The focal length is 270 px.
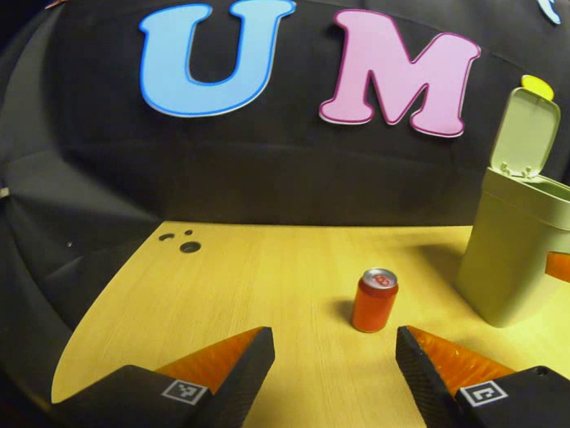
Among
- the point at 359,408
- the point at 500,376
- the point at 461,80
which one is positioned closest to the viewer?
the point at 500,376

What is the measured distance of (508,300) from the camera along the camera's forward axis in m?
0.296

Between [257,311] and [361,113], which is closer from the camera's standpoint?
[257,311]

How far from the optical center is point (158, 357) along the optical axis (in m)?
0.303

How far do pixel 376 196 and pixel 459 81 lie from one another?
0.399 m

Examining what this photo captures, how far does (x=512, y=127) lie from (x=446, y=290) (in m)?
0.397

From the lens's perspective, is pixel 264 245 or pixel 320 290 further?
pixel 264 245

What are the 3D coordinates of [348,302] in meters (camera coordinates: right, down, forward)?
(0.111, 0.183, 0.440)

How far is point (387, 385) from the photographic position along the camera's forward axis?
26.0cm

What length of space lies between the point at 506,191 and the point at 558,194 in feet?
0.709

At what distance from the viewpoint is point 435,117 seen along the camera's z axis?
49.4 cm

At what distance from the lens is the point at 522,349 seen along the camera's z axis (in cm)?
25.3

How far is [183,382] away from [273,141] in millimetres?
542

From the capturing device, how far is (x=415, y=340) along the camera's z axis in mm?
116

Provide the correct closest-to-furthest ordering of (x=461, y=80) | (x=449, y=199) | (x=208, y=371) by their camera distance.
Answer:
1. (x=208, y=371)
2. (x=461, y=80)
3. (x=449, y=199)

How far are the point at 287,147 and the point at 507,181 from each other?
44.5 centimetres

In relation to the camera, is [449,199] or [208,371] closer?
[208,371]

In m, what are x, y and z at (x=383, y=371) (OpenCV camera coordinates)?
(0.126, 0.252, 0.285)

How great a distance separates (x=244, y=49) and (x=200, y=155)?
0.922 ft

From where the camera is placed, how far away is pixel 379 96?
48.4 cm

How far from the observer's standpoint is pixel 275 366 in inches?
12.12

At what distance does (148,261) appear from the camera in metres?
0.549

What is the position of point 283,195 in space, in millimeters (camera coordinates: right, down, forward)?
(-5, -50, 646)
